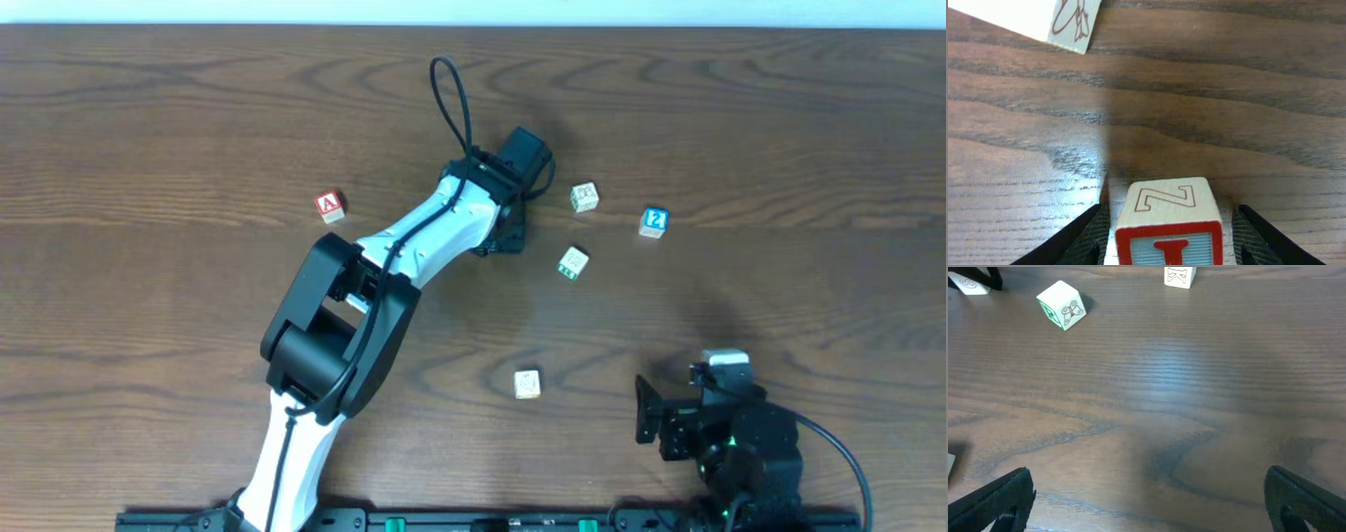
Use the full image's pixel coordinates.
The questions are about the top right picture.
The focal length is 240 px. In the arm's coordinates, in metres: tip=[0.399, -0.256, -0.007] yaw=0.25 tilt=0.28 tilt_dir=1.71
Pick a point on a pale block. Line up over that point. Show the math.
Pale block: at (1042, 17)
Spot straight below the gripper: (1166, 215)
Offset right in the image ≈ -0.029 m
Offset up in the image ≈ 0.066 m
Image right, in the arm's axes = (cos(yaw), sin(yaw)) = (cos(0.25), sin(0.25)) = (0.969, 0.247)
Image up, in the arm's axes = (-sin(yaw), cos(yaw)) = (-0.247, 0.969)
Move = offset right * image right + offset up * image up = -0.029 * (0.969, 0.247) + 0.066 * (-0.247, 0.969) = (-0.044, 0.057) m
Goal = tip + move = (0.399, -0.256) + (-0.044, 0.057) = (0.355, -0.199) m
Length of the move = sqrt((-0.044)^2 + 0.057^2) = 0.072 m
Lined up already (within 0.02 m)? 0.072 >= 0.02, so no
